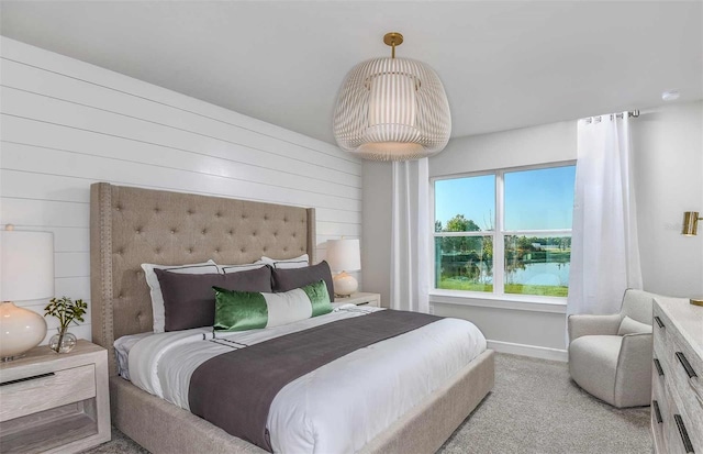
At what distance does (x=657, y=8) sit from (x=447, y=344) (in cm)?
212

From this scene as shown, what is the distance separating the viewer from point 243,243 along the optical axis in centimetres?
336

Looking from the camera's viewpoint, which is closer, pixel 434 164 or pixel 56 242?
pixel 56 242

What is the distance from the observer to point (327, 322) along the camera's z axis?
265cm

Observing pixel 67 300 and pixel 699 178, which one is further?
pixel 699 178

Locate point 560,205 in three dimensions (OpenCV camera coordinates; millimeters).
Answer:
(2180, -229, 3986)

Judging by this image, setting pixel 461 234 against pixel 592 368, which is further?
pixel 461 234

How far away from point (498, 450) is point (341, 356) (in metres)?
1.15

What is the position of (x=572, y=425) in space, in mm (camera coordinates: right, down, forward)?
(1444, 1297, 2496)

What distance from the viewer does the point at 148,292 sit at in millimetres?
2676

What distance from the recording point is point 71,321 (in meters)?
2.40

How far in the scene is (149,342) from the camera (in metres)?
2.25

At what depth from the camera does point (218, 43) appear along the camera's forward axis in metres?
2.31

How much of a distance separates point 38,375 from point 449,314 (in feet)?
12.1

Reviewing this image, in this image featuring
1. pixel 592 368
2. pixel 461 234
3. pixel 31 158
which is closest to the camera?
pixel 31 158

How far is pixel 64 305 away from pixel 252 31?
1.94m

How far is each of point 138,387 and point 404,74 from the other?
2303 millimetres

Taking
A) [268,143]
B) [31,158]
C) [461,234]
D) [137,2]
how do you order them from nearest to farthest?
[137,2]
[31,158]
[268,143]
[461,234]

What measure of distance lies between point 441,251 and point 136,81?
3.55 m

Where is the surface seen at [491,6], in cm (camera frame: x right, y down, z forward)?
(71, -112, 194)

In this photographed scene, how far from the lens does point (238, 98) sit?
3158 millimetres

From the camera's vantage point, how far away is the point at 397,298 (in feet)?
14.9

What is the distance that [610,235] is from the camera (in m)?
3.46
